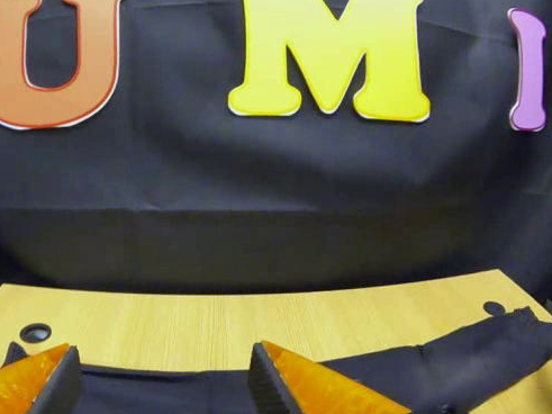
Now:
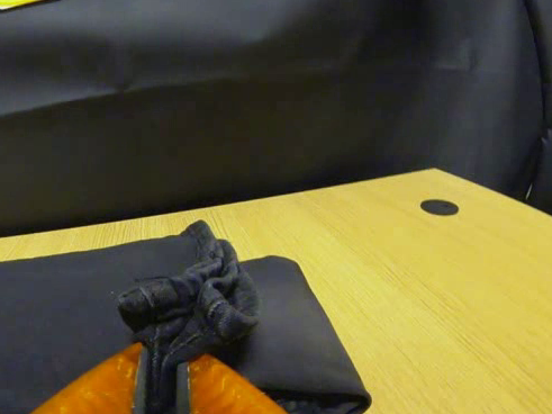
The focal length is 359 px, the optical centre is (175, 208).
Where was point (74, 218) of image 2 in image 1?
[257, 288]
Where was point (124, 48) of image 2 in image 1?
[332, 175]
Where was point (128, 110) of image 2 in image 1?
[322, 221]
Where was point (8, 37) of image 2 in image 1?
[240, 143]
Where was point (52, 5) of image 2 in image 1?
[281, 122]
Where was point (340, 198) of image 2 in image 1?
[434, 293]
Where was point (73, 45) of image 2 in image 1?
[296, 165]
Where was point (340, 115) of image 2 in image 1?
[450, 233]
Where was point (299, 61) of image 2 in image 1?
[438, 195]
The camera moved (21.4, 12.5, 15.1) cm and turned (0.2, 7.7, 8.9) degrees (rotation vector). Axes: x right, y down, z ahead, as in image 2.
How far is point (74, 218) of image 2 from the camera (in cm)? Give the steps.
In image 1: (257, 288)
Lens distortion: too large to triangulate
Depth ~ 45.5 cm
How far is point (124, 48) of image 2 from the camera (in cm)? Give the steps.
In image 1: (332, 175)
Lens distortion: too large to triangulate
Depth ~ 37.4 cm
